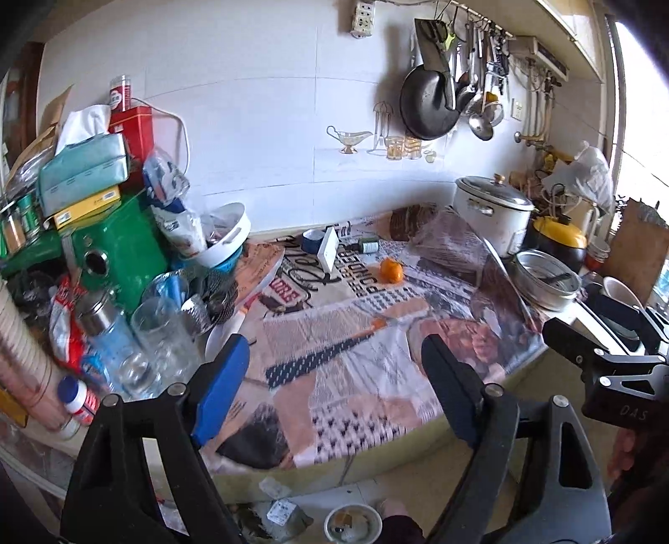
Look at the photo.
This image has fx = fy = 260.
Between the orange fruit near [391, 270] and the green tin near [121, 255], the one lying at greater depth is the orange fruit.
The small dark bottle near [368, 246] lies at roughly 632 millimetres from the camera.
The range offset of pixel [396, 169] beyond the white pot near [494, 209] is 147 millimetres.
